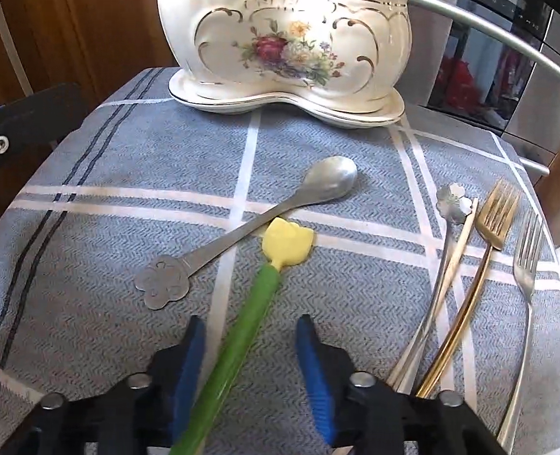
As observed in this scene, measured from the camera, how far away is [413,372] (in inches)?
4.54

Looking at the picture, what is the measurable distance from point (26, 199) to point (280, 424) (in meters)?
0.22

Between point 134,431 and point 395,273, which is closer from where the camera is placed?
point 134,431

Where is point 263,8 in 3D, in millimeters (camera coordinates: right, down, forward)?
(-6, -131, 142)

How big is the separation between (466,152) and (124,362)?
28.8 cm

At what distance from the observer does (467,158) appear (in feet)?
0.71

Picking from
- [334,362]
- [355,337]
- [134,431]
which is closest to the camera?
[134,431]

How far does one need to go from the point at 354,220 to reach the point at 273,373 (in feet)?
0.31

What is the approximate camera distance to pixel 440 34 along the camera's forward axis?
0.32 m

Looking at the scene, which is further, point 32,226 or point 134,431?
point 32,226

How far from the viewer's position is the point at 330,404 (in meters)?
0.07

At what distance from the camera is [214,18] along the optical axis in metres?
0.14

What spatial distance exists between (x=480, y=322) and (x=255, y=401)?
0.12m

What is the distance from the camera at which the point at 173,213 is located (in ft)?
0.53

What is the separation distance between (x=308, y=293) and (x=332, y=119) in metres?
0.12

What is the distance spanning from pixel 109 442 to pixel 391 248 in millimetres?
153

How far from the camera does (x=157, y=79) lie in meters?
0.26

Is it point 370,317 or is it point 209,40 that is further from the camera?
point 209,40

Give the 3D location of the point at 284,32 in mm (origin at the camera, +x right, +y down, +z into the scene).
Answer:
(6, -119, 155)

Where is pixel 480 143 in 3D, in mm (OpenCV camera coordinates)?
(197, -84, 234)

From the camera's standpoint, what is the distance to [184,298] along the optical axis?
5.16 inches

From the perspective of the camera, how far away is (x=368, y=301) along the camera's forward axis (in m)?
0.14

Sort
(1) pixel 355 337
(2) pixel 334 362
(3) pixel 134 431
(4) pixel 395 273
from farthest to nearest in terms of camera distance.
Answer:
(4) pixel 395 273 → (1) pixel 355 337 → (2) pixel 334 362 → (3) pixel 134 431
